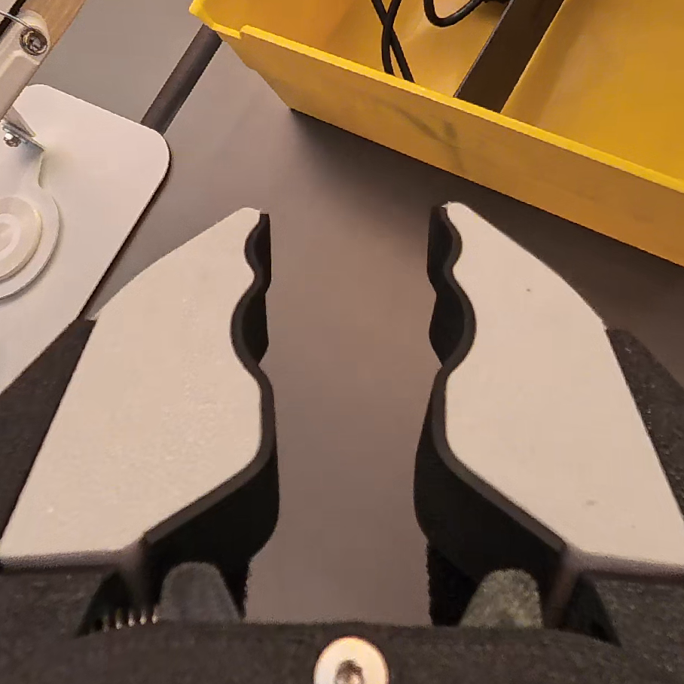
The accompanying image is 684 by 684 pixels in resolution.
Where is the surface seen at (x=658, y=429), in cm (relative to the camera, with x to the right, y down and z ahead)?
(4.0, 1.0, 7.8)

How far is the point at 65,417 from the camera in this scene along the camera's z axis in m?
0.080

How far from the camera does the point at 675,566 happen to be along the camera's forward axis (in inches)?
2.57

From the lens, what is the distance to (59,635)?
0.199 ft

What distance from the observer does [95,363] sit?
8.7cm

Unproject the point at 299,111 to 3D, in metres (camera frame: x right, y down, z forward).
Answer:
(-0.027, -0.150, 0.373)

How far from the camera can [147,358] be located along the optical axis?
8.8 cm

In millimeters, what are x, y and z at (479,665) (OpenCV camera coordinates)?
(12, 26, 54)

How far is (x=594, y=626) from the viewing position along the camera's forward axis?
64 millimetres

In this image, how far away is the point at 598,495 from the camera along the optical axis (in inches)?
2.80

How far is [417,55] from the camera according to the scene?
36.2 centimetres

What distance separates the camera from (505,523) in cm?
6.9
